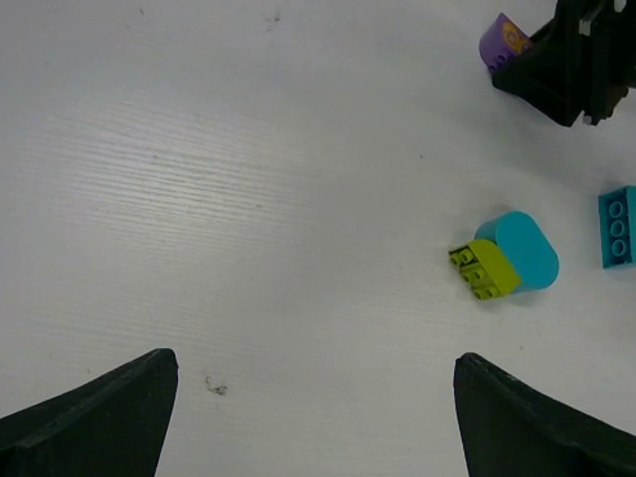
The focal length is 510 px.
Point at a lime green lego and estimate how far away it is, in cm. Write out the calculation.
Position in the image: (480, 261)
Endpoints: (468, 244), (503, 295)
Size in pixels = sqrt((503 - 468)^2 + (295 - 244)^2) = 62 px
Physical size: about 4.4 cm
Distance from the camera = focal length * physical size / size in pixels = 510 * 4.4 / 62 = 36.2 cm
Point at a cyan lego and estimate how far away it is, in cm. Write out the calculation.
Position in the image: (514, 232)
Endpoints: (498, 219), (547, 286)
Size in pixels = sqrt((547 - 498)^2 + (286 - 219)^2) = 83 px
Physical size: about 6.2 cm
Distance from the camera = focal length * physical size / size in pixels = 510 * 6.2 / 83 = 38.1 cm
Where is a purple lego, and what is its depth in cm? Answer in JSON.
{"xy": [503, 41], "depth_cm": 37.6}
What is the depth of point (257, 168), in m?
0.357
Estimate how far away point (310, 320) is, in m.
0.356
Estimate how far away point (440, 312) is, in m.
0.381
